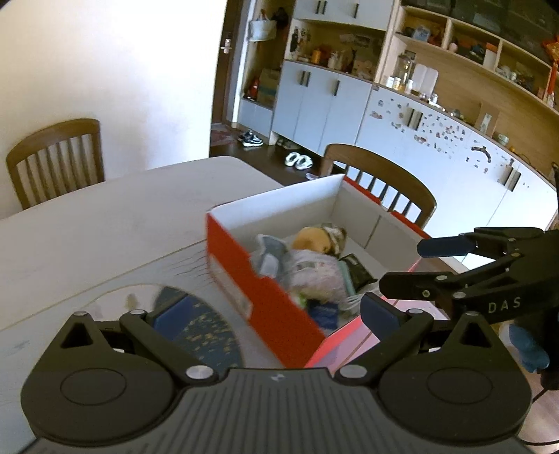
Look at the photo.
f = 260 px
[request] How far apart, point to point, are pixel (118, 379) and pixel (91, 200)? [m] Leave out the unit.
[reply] 0.55
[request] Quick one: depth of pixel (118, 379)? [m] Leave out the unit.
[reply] 0.05
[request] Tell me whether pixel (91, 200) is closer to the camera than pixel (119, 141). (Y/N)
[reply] Y
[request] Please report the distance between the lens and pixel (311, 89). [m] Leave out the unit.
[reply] 2.11
